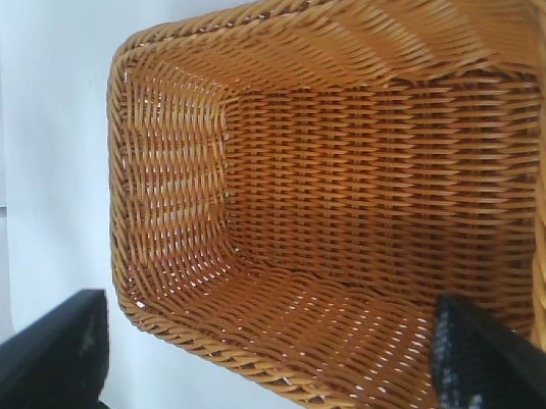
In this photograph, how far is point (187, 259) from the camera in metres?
0.37

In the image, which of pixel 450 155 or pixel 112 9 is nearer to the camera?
pixel 450 155

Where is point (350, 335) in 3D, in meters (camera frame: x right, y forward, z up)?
(0.040, 0.270, -0.067)

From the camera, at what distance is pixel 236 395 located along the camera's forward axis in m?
0.40

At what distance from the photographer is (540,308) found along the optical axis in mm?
165

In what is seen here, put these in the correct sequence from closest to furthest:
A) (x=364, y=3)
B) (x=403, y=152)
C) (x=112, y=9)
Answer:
1. (x=364, y=3)
2. (x=403, y=152)
3. (x=112, y=9)

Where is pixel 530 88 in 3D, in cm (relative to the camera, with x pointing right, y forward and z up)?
(11.9, 24.4, 5.4)

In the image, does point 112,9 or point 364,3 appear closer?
point 364,3

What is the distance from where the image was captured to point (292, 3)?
0.23 metres

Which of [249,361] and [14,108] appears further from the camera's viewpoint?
[14,108]

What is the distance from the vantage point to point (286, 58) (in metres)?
0.29

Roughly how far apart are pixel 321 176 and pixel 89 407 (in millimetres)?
230

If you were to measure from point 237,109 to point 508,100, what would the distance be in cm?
18.3

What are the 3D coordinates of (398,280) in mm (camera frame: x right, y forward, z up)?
(70, 295, -43)

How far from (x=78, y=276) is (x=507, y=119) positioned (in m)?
0.46

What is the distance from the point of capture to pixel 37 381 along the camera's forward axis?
88 mm

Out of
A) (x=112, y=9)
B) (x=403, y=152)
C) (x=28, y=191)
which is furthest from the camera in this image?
(x=28, y=191)

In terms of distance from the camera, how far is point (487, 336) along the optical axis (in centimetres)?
9.9

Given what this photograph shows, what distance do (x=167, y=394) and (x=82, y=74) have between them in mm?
317

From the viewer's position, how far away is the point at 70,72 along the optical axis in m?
0.54

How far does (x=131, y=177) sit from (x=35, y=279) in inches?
13.98

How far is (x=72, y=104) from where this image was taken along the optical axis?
54.0cm
